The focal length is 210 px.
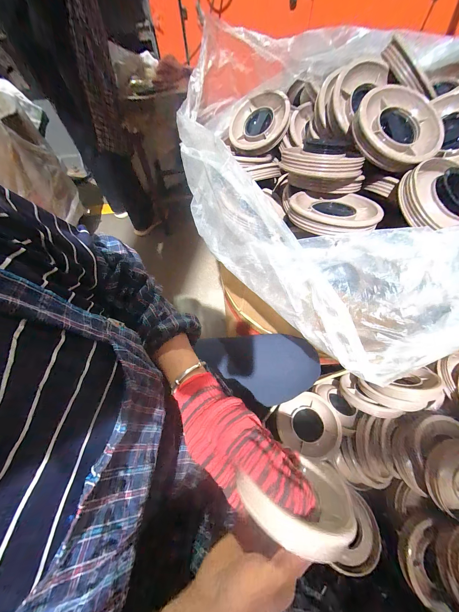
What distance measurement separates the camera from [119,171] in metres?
1.143

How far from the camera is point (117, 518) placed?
18.0 cm

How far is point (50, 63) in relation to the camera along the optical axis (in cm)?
78.1

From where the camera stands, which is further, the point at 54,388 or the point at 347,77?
the point at 347,77

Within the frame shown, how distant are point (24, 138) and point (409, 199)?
4.528 ft

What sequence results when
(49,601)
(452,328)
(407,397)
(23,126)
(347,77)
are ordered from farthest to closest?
(23,126)
(407,397)
(347,77)
(452,328)
(49,601)

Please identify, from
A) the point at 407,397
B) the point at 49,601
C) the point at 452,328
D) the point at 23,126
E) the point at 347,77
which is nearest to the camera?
the point at 49,601

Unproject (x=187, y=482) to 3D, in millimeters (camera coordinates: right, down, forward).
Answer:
(-65, 277, 333)

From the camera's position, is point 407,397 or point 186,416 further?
point 407,397

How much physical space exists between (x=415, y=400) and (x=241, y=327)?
378 millimetres

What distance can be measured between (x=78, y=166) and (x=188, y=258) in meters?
1.197

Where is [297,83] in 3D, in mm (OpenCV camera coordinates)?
(142, -467, 445)

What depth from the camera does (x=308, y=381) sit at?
39.0 cm

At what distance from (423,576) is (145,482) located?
50.6 centimetres

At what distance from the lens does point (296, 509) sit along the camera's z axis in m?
0.188

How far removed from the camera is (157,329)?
0.948 ft

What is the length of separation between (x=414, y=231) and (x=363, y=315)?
0.345 feet

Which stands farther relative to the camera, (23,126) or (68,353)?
(23,126)

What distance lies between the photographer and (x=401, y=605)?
394 mm

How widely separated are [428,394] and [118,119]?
4.251 ft

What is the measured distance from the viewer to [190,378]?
0.287m

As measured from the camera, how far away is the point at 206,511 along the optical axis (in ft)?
1.068

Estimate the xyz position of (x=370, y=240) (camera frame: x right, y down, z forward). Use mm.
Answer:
(168, -78, 254)
